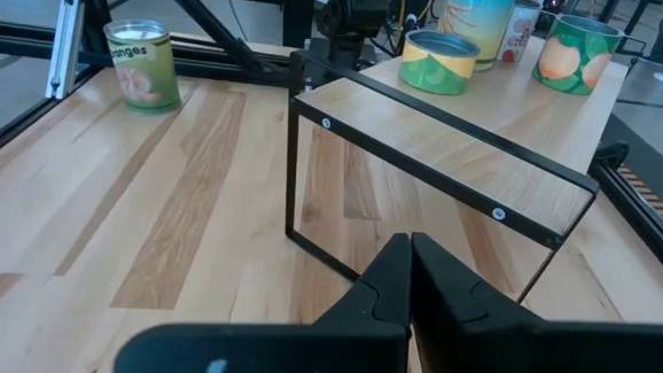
Prompt: If a crop mistakenly cut the black frame rail near (x=490, y=207) out of the photo, which half was kept, left or right?
Response: left

Prompt: Suppose two grippers wait at opposite side edges of the image. Which one, right or left, has the shorter reach to the green can near (x=139, y=39)?
Response: left

Prompt: Taking horizontal pixel position as a number rising toward the right, does the green can near (x=139, y=39) score lower than the black frame rail near (x=490, y=207)?
Response: yes

Prompt: Rebuilding this photo as paper cutout layers, should the green can near (x=139, y=39) be placed in front of the black frame rail near (x=490, y=207)?
Response: no

